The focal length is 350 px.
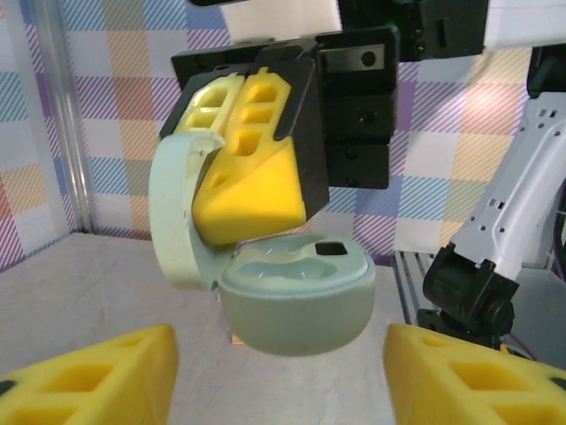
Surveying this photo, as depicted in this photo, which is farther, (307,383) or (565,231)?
(565,231)

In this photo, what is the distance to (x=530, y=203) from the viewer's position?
0.35 metres

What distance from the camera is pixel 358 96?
14.5 cm

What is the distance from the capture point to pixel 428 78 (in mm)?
620

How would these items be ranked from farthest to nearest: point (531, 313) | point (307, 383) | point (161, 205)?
point (531, 313)
point (307, 383)
point (161, 205)

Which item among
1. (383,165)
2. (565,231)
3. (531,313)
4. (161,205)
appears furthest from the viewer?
(565,231)

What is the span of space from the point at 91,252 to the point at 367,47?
72.3 centimetres

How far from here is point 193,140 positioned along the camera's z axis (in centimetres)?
10.0

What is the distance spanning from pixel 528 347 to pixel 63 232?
921 millimetres

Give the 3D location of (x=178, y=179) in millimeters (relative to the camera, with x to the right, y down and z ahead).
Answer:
(-27, -9, 94)

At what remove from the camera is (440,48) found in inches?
8.44

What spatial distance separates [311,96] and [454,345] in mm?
86

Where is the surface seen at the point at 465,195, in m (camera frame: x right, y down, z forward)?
(0.368, -0.036, 0.678)

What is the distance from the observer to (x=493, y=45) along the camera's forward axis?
251 mm

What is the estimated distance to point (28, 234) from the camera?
0.71 meters

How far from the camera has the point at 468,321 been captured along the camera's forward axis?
1.188ft

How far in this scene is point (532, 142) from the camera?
0.36 metres

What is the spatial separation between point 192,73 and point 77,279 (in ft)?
1.91

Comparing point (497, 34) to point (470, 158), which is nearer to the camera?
point (497, 34)

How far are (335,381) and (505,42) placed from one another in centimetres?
37.7

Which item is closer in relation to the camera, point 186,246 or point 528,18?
point 186,246

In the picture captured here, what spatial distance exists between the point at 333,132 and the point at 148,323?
0.45 m

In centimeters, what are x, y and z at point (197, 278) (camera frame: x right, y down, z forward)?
(-2.3, 1.8, 9.9)
